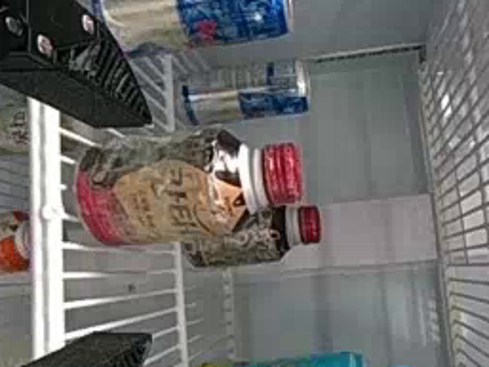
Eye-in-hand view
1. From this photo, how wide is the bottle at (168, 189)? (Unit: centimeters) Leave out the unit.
6.2
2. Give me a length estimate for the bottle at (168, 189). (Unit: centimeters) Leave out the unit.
12.6
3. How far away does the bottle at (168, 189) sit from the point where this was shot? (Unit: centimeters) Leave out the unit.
22.5
